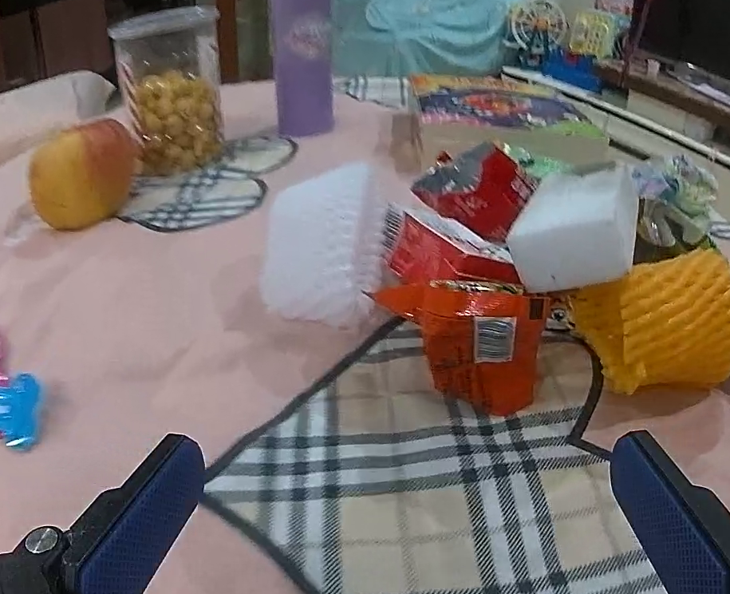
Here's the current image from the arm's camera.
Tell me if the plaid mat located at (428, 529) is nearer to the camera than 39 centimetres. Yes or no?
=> yes
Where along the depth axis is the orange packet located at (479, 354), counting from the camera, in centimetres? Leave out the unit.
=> 19.0
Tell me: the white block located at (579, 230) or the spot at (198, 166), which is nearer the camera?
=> white block located at (579, 230)
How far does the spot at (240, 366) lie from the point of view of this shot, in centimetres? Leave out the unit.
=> 22.8
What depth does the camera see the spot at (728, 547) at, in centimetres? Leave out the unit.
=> 5.6
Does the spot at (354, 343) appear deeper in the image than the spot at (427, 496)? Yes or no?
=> yes
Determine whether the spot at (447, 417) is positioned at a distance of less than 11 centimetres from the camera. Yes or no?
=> no
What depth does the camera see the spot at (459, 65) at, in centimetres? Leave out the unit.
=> 178.9
